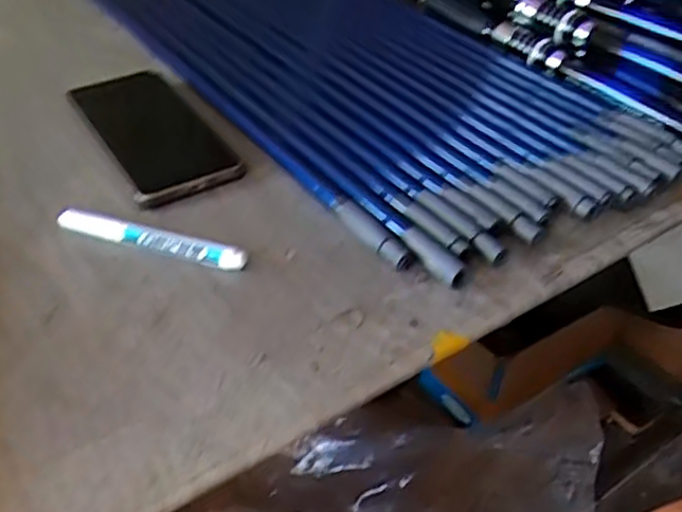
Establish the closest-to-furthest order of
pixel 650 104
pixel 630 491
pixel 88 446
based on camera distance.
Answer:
pixel 88 446 → pixel 650 104 → pixel 630 491

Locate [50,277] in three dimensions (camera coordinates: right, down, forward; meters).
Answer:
(-0.166, 0.012, 0.389)

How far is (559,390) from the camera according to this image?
3.265ft

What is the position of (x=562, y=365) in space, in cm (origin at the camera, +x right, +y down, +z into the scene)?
(34.8, 17.2, 107.1)

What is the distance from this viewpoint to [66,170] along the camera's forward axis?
463 millimetres

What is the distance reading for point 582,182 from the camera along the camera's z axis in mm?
441

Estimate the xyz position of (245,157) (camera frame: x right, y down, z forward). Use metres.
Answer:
(-0.067, -0.069, 0.477)

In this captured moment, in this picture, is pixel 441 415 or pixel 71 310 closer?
pixel 71 310

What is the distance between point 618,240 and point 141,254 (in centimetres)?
28.7

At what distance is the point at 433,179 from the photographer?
0.447 metres

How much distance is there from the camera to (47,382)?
0.331 metres

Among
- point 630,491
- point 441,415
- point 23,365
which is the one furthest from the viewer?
point 630,491

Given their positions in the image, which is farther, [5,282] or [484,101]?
[484,101]

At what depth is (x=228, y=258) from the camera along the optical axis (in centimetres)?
38.8

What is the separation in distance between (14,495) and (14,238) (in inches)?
7.12

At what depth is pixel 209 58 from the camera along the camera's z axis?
58.2 centimetres

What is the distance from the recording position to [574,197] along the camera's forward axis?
433 millimetres

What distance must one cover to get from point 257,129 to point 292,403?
9.28 inches

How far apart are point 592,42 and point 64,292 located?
17.69 inches

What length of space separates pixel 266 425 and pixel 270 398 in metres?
0.016

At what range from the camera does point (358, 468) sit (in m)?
0.960

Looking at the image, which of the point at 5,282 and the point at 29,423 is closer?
the point at 29,423

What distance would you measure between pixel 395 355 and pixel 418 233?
0.276 ft
